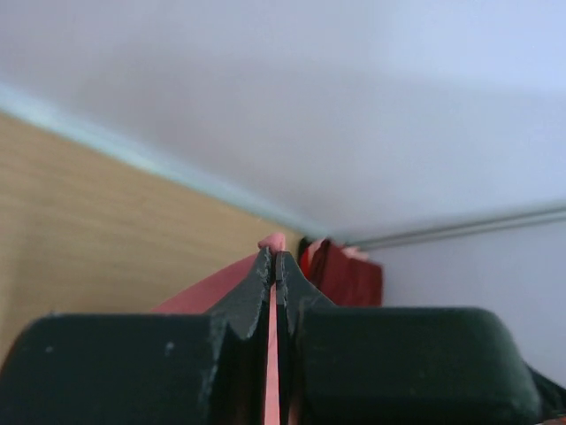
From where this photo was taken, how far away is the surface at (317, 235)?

The surface at (317, 235) sits about 907 millimeters away.

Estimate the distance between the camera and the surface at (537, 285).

Roughly 713 millimeters.

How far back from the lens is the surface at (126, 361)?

Looks like 30 millimeters.

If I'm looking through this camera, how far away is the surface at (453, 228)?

Approximately 845 millimeters.

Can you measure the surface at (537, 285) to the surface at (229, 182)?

The distance is about 668 millimeters.

